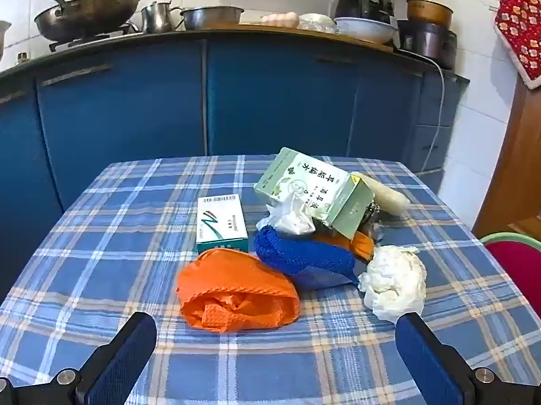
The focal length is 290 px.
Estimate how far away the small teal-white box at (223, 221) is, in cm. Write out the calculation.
Actual size ≈ 5.0 cm
Edge pixels: (196, 223), (244, 221)
Size in the image = √((244 - 196)² + (223 - 221)²) = 48 px
Depth = focal length × actual size / size in the image = 290 × 5.0 / 48 = 30.2 cm
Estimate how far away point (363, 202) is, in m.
0.252
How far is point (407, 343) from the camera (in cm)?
9.3
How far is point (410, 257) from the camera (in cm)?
21.2
